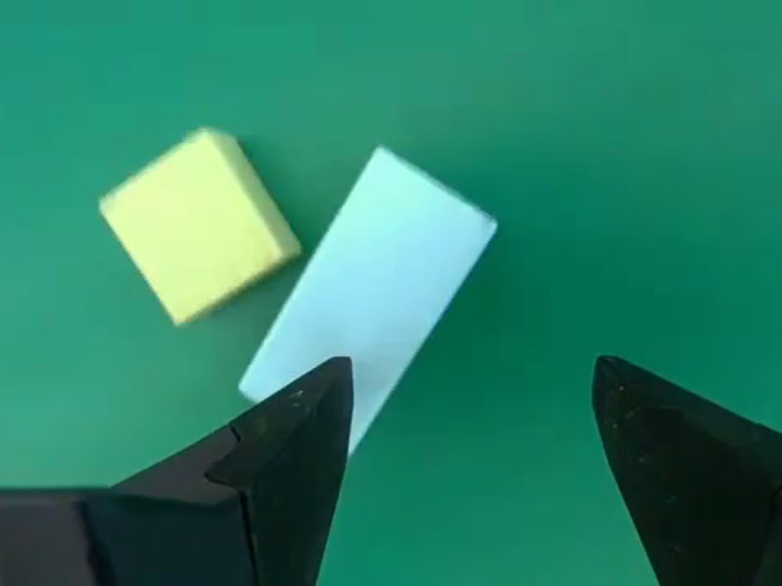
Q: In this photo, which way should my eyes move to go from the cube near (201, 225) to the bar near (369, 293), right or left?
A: Right.
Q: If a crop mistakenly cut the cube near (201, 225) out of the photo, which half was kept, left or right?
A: Right.
